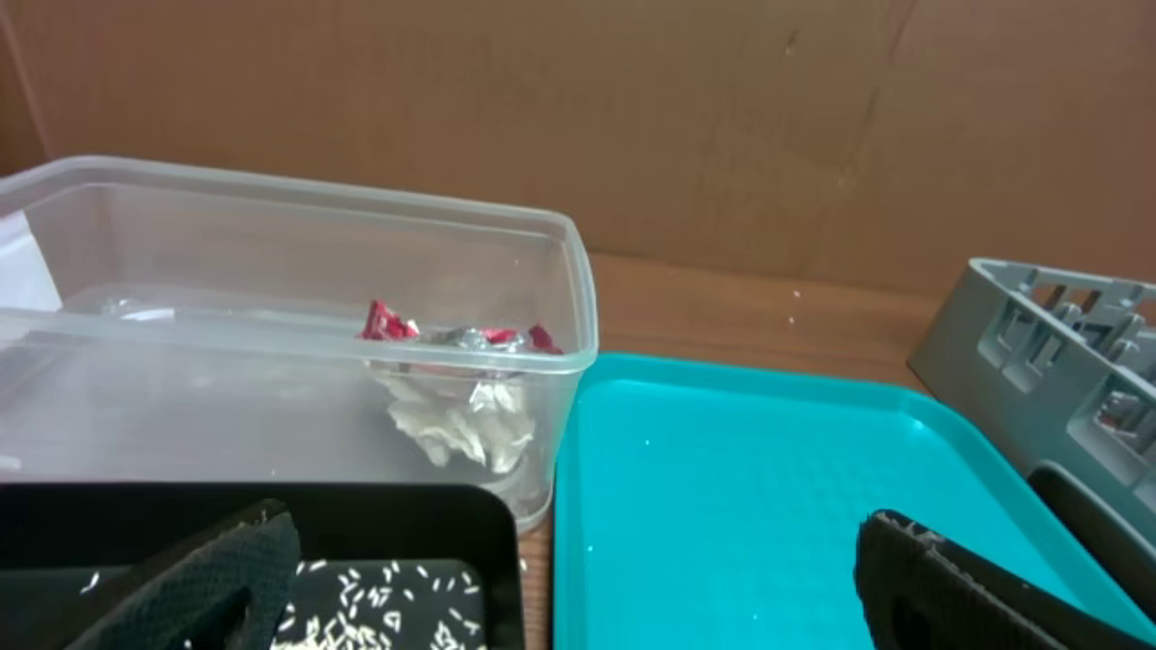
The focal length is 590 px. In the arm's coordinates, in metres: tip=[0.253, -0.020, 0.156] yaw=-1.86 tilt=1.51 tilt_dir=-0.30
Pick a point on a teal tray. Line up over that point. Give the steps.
Teal tray: pixel (732, 463)
Going straight down, the gripper lands: below the picture
Error right in the picture ≈ 0.126 m
Error up in the picture ≈ 0.210 m
Picture right, in the arm's axes = (cos(yaw), sin(yaw)) = (cos(-1.86), sin(-1.86)) = (-0.285, -0.958)
Picture up, in the arm's axes = (-sin(yaw), cos(yaw)) = (0.958, -0.285)
Move = error right × picture right + error up × picture up = 0.126 × (-0.285, -0.958) + 0.210 × (0.958, -0.285) = (0.165, -0.181) m
Target = tip + move = (0.253, -0.020) + (0.165, -0.181) = (0.418, -0.201) m
Length of the move = √(0.165² + (-0.181)²) = 0.245 m
Lined up to begin with (within 0.02 m)? 0.245 ≥ 0.02, so no
